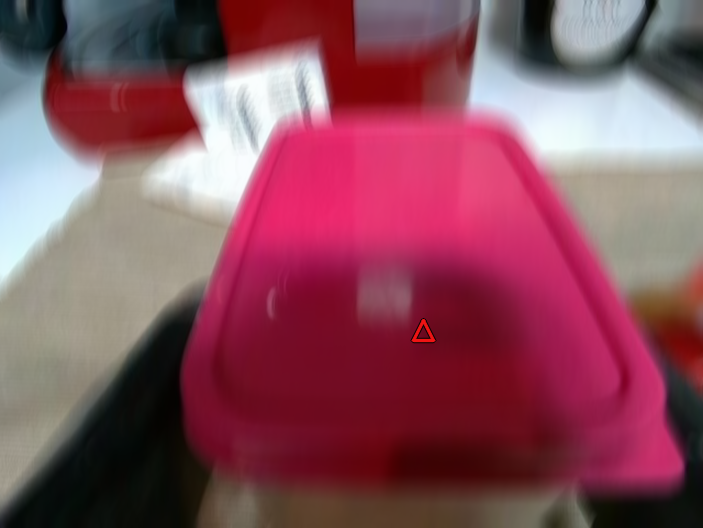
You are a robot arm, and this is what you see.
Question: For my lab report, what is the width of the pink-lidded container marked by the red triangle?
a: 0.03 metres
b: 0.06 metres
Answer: b

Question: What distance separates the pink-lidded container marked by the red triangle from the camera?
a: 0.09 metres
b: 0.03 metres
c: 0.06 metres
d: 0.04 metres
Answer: c

